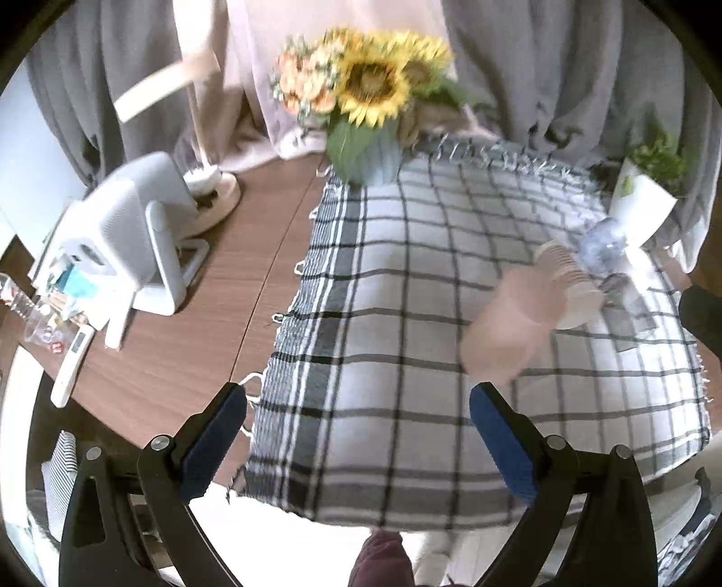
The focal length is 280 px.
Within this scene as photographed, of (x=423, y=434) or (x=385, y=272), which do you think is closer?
(x=423, y=434)

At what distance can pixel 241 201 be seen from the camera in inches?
18.74

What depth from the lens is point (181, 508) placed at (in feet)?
0.135

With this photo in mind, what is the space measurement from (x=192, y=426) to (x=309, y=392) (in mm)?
196

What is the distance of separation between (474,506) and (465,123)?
65.1cm

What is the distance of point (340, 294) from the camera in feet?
1.058

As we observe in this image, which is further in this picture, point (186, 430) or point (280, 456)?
point (280, 456)

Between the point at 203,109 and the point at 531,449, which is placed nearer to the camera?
the point at 531,449

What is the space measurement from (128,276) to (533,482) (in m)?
0.394

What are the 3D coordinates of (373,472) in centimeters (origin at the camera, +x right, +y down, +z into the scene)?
(1.3, 14.8, 21.4)

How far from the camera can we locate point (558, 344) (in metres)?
0.263

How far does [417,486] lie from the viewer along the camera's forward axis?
0.203 meters

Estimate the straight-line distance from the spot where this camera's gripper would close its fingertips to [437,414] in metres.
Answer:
0.147

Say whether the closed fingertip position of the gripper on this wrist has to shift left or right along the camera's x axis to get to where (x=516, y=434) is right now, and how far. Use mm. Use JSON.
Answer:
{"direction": "right", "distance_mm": 49}

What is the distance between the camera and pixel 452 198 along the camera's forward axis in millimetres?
418

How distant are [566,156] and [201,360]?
79.5cm

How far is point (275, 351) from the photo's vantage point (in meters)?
0.289

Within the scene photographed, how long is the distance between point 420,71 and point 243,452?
461 mm

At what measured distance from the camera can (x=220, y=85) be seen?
17.53 inches

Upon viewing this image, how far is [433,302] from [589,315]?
20.1cm

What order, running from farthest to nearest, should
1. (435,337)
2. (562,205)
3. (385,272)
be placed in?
(562,205) → (385,272) → (435,337)

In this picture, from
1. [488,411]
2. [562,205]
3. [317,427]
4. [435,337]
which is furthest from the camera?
[562,205]

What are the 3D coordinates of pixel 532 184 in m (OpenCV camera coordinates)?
(0.355, -0.248, 0.452)

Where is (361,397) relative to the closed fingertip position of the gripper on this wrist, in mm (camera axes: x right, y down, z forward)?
(2, 52, 123)

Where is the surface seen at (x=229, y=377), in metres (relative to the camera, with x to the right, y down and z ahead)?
(-0.145, 0.081, 0.278)

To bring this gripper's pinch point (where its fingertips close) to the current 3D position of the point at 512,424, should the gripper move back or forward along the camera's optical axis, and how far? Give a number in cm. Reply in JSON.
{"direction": "back", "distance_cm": 5.7}

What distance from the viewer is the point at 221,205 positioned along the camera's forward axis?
0.439 meters
